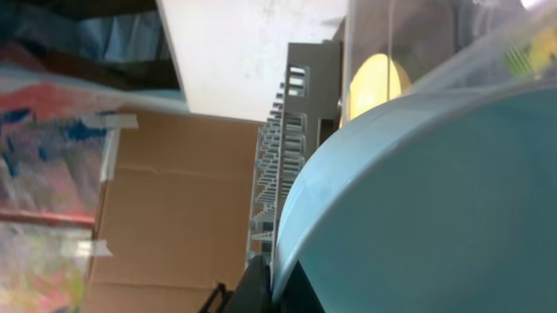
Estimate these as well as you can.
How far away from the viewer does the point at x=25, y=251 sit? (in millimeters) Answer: about 1018 mm
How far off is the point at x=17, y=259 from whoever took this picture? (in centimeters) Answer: about 101.0 cm
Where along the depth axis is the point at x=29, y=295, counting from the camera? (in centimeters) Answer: about 99.8 cm
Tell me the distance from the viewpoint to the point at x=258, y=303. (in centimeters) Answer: about 6.0 cm
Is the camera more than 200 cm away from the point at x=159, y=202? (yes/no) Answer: no
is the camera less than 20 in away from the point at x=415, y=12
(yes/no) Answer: yes
